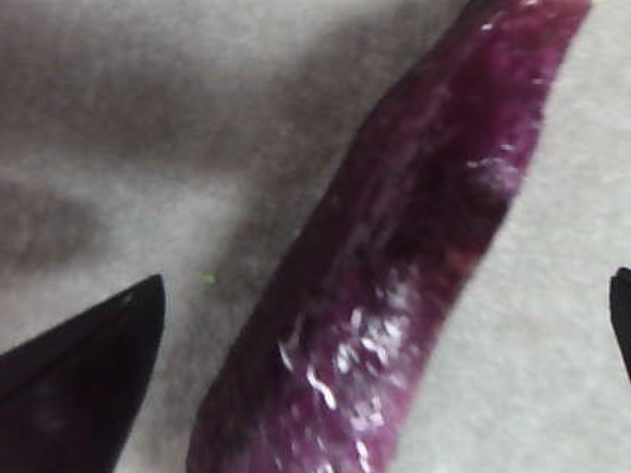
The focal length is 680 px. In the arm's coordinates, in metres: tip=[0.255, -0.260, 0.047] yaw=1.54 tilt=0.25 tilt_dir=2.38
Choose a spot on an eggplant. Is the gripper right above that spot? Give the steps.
Eggplant: pixel (300, 416)
Spot straight below the gripper: (390, 294)
Error right in the image: about -0.018 m
Error up in the image: about -0.021 m
Image right, in the arm's axes = (cos(yaw), sin(yaw)) = (cos(1.54), sin(1.54)) = (0.031, 1.000)
Image up, in the arm's axes = (-sin(yaw), cos(yaw)) = (-1.000, 0.031)
Move = error right * image right + error up * image up = -0.018 * (0.031, 1.000) + (-0.021) * (-1.000, 0.031) = (0.020, -0.019) m
New position = tip + move = (0.255, -0.260) + (0.020, -0.019) = (0.275, -0.279) m
Distance to move = sqrt(0.020^2 + (-0.019)^2) = 0.028 m
Lined up (within 0.02 m)? 0.028 >= 0.02, so no
